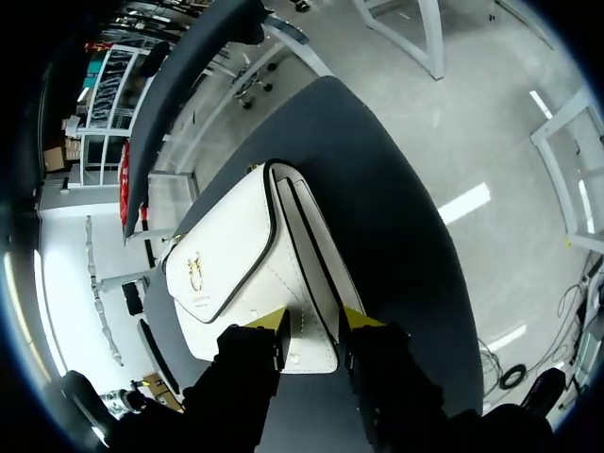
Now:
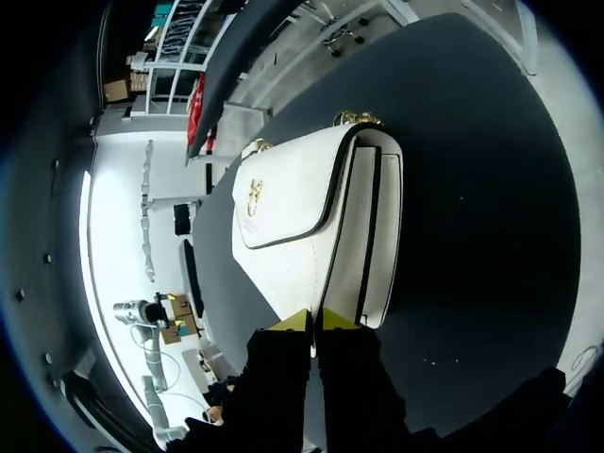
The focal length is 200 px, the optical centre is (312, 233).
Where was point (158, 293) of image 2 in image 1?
[132, 381]
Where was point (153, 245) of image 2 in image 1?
[112, 328]
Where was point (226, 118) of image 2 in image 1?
[155, 184]
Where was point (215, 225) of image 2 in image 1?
[163, 312]
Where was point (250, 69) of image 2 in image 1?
[172, 130]
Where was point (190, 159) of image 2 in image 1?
[127, 238]
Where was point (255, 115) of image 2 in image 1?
[180, 180]
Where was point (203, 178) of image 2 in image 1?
[144, 253]
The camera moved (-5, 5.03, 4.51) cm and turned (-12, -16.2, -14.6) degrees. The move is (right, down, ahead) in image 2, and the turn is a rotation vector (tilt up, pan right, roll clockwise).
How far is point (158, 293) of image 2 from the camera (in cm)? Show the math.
In image 1: (132, 381)
Lens distortion: too large to triangulate
Estimated depth ~ 56.8 cm
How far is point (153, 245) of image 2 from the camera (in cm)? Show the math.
In image 1: (112, 328)
Lens distortion: too large to triangulate
Estimated depth ~ 233.2 cm
